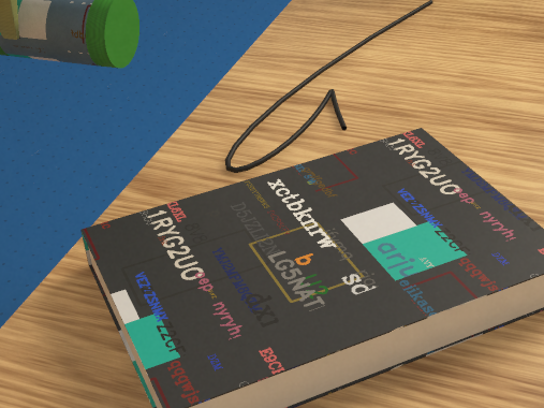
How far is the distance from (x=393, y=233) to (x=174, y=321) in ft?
0.471

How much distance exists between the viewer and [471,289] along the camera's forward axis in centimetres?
49.8

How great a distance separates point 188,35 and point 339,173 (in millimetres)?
2047

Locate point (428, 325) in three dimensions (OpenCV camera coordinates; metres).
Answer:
(0.084, 0.066, 0.489)

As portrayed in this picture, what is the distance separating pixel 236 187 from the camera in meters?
0.593

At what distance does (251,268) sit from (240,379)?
8.6 cm

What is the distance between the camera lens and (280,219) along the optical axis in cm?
56.1

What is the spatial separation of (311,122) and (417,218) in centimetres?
18.2

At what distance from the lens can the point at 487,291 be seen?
0.495m

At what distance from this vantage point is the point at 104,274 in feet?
1.733

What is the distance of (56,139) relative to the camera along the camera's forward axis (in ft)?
7.029

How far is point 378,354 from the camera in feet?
1.586

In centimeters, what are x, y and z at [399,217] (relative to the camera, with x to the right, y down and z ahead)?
(7.8, 0.8, 55.5)

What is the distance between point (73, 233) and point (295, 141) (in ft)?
3.990

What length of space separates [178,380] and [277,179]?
0.602ft

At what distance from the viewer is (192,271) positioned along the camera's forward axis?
52.6cm

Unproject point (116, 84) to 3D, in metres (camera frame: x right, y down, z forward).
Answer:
(-0.407, -0.313, 2.355)

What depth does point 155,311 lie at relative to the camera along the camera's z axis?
0.499m
